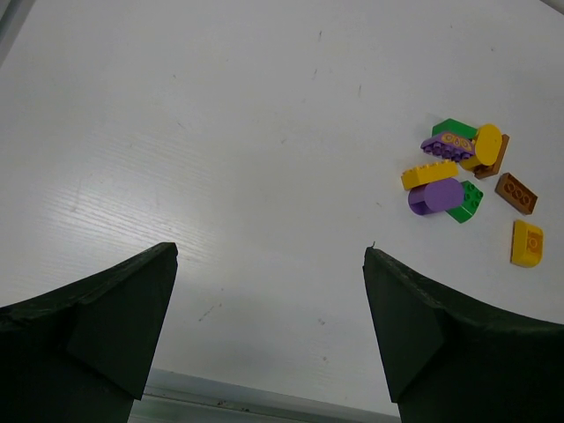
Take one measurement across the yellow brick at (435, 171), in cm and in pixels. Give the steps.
True size ≈ 7.1 cm
Endpoints: (402, 181), (456, 165)
Apparent size = sqrt((456 - 402)^2 + (181 - 165)^2) = 56 px
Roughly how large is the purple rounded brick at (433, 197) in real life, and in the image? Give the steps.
True size ≈ 7.2 cm
Endpoints: (409, 203), (464, 190)
Apparent size = sqrt((464 - 409)^2 + (203 - 190)^2) = 57 px
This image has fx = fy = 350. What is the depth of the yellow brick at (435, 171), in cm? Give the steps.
Distance = focal length * true size / apparent size = 350 * 7.1 / 56 = 44.4 cm
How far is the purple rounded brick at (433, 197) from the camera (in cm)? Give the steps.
Distance = focal length * true size / apparent size = 350 * 7.2 / 57 = 44.2 cm
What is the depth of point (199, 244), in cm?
36.1
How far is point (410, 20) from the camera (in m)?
0.493
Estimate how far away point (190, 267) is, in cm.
35.6
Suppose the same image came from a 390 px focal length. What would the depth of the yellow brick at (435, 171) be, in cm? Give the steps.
Distance = focal length * true size / apparent size = 390 * 7.1 / 56 = 49.4 cm
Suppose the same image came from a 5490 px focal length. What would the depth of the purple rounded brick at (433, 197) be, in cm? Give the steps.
Distance = focal length * true size / apparent size = 5490 * 7.2 / 57 = 693.5 cm
